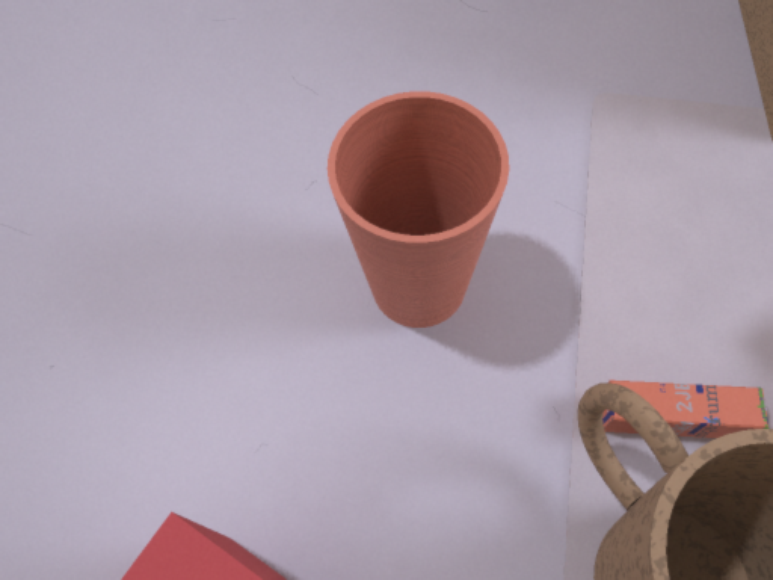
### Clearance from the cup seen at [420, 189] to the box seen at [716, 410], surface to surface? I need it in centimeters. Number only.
7.7

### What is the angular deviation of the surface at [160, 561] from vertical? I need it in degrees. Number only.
90

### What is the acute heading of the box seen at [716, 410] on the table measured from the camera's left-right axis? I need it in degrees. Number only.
4

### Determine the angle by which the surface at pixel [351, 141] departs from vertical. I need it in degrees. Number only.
7

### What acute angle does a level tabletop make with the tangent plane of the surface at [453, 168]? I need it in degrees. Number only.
84

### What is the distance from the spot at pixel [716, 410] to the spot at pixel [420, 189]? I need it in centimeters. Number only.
16.5

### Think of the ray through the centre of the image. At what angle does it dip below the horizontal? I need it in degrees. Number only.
65

